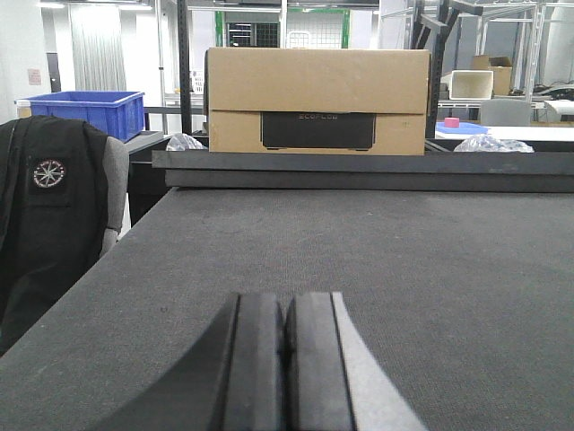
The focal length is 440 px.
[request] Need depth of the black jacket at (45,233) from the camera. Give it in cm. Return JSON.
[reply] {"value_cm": 102.3}
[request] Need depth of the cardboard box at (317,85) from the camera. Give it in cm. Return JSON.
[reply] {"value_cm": 94.2}
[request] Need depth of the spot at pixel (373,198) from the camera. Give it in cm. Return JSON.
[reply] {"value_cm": 87.5}
